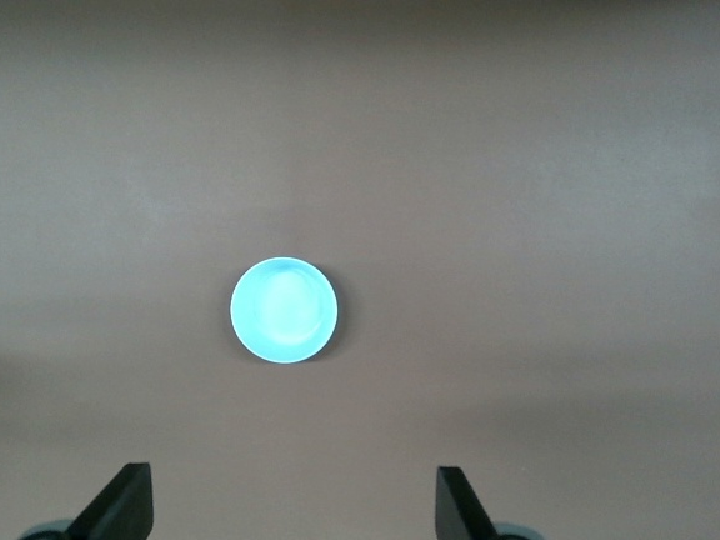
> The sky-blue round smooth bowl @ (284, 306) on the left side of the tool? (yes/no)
Yes.
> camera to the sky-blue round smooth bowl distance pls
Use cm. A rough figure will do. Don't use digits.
Fifty-eight centimetres.
